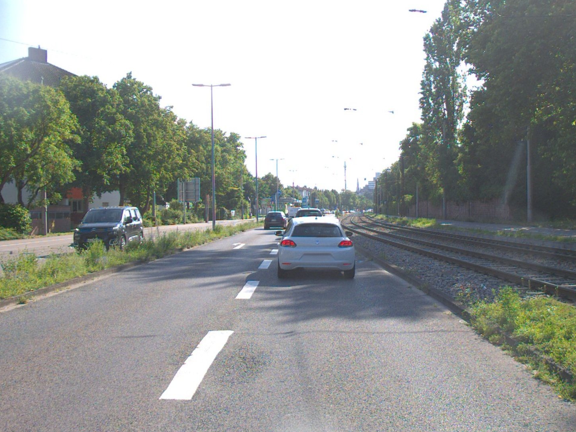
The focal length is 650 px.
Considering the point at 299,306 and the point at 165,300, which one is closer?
the point at 299,306

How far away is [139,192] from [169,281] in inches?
2304

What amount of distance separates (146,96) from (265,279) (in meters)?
53.3

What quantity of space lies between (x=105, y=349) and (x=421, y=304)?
5.31 meters

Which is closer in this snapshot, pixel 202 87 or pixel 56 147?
pixel 202 87

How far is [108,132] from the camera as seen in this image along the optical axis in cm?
5373

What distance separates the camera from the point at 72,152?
53416 millimetres

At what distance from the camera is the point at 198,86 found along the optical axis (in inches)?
1535

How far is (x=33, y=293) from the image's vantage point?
1192 cm

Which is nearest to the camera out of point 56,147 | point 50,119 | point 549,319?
point 549,319

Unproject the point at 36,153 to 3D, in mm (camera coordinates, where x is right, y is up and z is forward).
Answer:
(-15048, 3597, 39835)

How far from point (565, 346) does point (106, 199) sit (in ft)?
237

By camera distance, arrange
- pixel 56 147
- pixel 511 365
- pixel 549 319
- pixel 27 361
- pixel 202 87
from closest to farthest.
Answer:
1. pixel 511 365
2. pixel 27 361
3. pixel 549 319
4. pixel 202 87
5. pixel 56 147

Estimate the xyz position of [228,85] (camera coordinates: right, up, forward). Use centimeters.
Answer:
(-357, 742, 3883)

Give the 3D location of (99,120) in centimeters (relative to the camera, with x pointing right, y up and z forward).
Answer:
(-1585, 769, 5552)

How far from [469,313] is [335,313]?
6.50ft

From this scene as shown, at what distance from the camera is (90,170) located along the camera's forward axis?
2200 inches

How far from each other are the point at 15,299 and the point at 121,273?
5883 mm

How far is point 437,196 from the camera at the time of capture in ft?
245

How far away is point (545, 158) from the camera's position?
45.4 m

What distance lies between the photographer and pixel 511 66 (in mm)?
33092

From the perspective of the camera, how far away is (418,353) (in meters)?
7.00

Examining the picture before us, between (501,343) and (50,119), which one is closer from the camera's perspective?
(501,343)
